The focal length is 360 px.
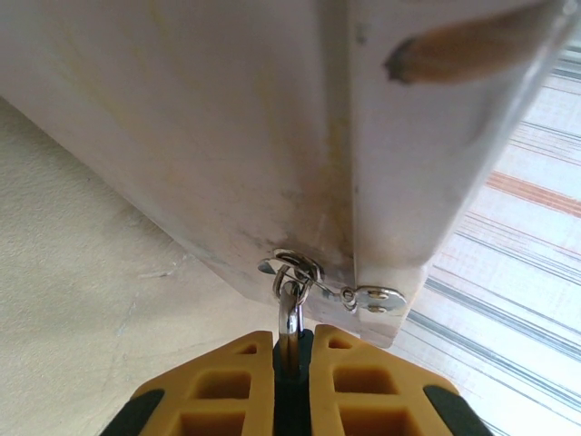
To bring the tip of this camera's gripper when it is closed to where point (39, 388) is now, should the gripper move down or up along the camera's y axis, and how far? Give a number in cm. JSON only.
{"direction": "down", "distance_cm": 4.0}

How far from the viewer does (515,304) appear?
0.63 meters

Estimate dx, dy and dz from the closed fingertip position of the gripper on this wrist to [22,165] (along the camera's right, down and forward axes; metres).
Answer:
(-0.085, -0.051, 0.018)

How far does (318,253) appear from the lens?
0.272 feet

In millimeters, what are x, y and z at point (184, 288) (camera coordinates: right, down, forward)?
(-63, 43, 217)

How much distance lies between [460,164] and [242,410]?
5.0 centimetres

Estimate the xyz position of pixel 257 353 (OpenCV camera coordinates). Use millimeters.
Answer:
(-7, 30, 78)

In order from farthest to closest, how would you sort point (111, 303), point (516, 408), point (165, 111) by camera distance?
point (516, 408) > point (111, 303) > point (165, 111)

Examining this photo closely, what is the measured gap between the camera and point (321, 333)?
0.09 m

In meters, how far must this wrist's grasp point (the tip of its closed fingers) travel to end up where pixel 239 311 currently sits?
0.22

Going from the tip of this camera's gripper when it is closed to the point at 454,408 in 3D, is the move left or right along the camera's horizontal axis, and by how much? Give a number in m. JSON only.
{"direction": "right", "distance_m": 0.025}

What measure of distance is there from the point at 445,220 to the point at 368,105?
0.02 meters

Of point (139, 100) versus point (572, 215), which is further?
point (572, 215)

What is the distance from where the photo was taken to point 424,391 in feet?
0.20

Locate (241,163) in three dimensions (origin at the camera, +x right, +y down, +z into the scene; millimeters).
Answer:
(-8, -10, 64)

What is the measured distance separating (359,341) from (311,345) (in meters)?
0.01

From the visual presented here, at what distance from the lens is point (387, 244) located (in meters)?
0.07

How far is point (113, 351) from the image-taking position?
7.26 inches

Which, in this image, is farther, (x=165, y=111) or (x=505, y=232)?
(x=505, y=232)

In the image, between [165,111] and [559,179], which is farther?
[559,179]

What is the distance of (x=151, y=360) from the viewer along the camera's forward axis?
0.22 metres

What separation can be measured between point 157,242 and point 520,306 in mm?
671

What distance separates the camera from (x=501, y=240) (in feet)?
2.13

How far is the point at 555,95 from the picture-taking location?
651mm

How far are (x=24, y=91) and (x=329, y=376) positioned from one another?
0.278 feet

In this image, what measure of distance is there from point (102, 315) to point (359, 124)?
0.546ft

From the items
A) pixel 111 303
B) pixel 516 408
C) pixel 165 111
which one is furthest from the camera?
pixel 516 408
